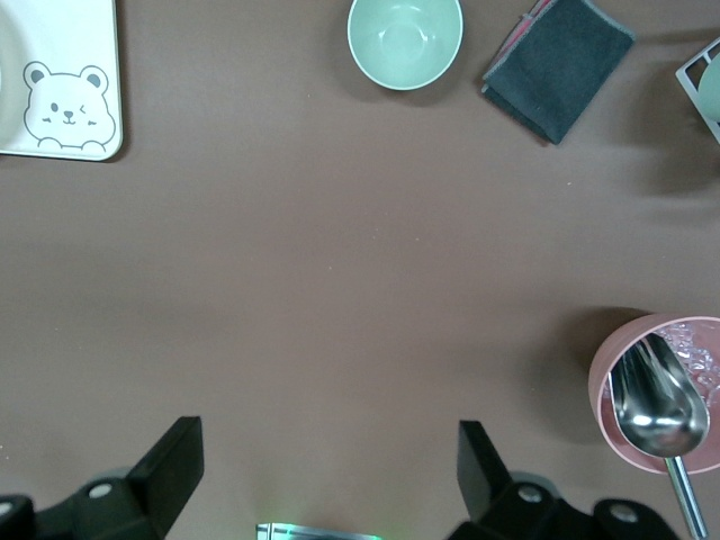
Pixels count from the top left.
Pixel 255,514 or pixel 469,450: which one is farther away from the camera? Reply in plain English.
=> Checking pixel 255,514 against pixel 469,450, the farther from the camera turns out to be pixel 255,514.
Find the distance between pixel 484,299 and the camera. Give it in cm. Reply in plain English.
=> Pixel 484,299 sits 56.7 cm from the camera.
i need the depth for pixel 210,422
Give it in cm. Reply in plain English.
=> In camera coordinates, pixel 210,422 has a depth of 62.8 cm.
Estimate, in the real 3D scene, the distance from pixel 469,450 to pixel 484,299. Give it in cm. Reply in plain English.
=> The estimated distance from pixel 484,299 to pixel 469,450 is 45.6 cm.
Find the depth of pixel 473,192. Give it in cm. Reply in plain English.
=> Seen from the camera, pixel 473,192 lies at a depth of 53.7 cm.
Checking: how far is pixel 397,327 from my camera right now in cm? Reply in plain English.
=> Along the camera's viewing axis, pixel 397,327 is 58.1 cm out.
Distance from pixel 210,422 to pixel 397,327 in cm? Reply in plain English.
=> The actual distance between pixel 397,327 and pixel 210,422 is close to 30.6 cm.
